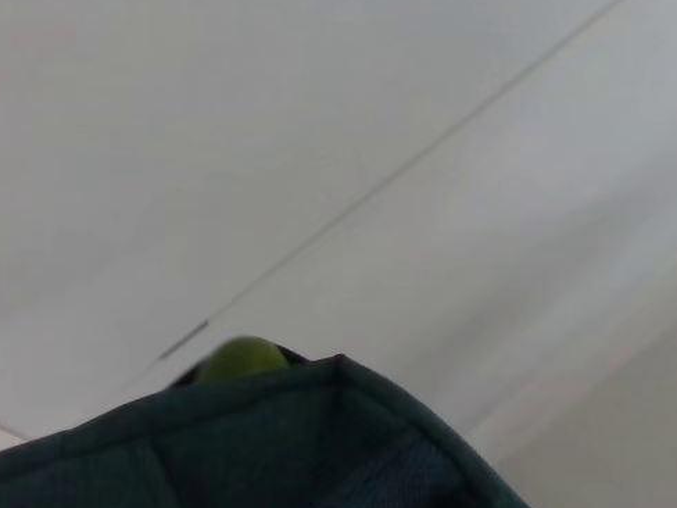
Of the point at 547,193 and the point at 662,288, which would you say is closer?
the point at 547,193

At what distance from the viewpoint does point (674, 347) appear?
5.301ft

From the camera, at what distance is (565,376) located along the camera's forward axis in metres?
1.40

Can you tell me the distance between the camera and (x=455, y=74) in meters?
0.58

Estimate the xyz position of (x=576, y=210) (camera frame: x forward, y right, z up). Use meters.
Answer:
(0.890, 0.249, 0.046)

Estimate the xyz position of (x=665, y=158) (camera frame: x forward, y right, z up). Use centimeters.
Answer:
(93.8, 35.8, 10.4)

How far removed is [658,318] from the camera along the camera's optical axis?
58.73 inches

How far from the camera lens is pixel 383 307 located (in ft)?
2.56

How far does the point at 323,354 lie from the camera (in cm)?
77.4

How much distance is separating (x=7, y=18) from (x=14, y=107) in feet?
0.15

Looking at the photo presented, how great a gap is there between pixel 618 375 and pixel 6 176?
4.658 ft

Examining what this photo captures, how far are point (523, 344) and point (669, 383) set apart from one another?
0.62 m

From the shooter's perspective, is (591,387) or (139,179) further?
(591,387)

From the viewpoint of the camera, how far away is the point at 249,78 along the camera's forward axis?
0.46 m

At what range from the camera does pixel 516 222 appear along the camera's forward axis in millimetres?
821

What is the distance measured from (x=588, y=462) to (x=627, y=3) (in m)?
1.14

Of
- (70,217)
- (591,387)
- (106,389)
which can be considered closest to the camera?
(70,217)

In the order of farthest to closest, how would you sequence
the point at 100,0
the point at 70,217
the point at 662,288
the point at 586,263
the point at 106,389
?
1. the point at 662,288
2. the point at 586,263
3. the point at 106,389
4. the point at 70,217
5. the point at 100,0

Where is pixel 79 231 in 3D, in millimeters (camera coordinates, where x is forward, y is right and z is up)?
(472, -144, 13)

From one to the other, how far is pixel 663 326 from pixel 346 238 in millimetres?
1120

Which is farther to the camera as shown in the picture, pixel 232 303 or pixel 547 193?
pixel 547 193

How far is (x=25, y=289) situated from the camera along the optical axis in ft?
1.58

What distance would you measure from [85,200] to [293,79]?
134 mm
